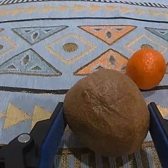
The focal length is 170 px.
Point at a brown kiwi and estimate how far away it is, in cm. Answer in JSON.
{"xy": [106, 111], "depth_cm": 9.3}
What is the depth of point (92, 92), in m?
0.10
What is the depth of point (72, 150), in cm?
12.1
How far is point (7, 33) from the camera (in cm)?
21.4
